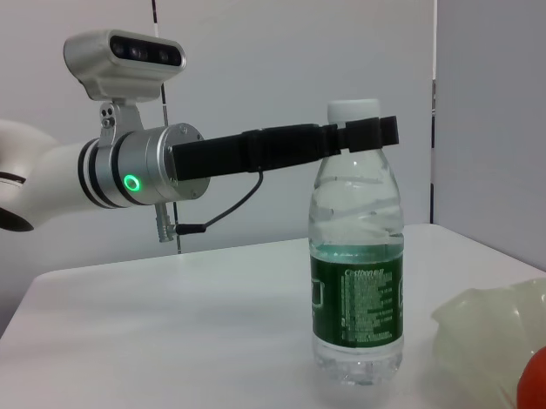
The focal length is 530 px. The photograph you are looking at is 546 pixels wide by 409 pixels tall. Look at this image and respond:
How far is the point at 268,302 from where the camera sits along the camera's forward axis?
1.869 feet

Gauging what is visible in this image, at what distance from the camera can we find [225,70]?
2.421ft

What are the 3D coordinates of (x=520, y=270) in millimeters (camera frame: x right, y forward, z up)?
(291, 623, -78)

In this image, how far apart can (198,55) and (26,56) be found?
0.219 meters

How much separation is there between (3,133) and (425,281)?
1.477 ft

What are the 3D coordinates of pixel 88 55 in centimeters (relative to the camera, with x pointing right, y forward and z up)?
(-11.7, 34.0, 9.5)

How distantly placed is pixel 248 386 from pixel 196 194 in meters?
0.161

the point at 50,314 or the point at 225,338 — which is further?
the point at 50,314

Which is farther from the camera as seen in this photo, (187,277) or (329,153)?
(187,277)

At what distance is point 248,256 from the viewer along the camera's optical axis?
72.8cm

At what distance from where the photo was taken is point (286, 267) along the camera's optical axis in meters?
0.676

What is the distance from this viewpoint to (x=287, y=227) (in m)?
0.806

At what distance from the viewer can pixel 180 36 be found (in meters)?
0.718

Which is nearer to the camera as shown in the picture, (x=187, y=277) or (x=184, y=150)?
(x=184, y=150)

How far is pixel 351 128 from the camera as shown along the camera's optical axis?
0.320 meters

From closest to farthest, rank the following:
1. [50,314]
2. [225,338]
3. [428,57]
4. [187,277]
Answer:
[225,338] < [50,314] < [187,277] < [428,57]

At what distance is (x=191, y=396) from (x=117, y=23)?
504mm

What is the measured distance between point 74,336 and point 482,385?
37.0 cm

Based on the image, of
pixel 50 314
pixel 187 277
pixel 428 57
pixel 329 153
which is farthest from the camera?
pixel 428 57

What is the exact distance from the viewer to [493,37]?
2.170 ft

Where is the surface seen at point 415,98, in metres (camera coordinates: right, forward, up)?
(0.214, 0.794, 0.159)

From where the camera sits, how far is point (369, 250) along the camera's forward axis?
1.076ft

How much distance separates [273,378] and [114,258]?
1.364ft
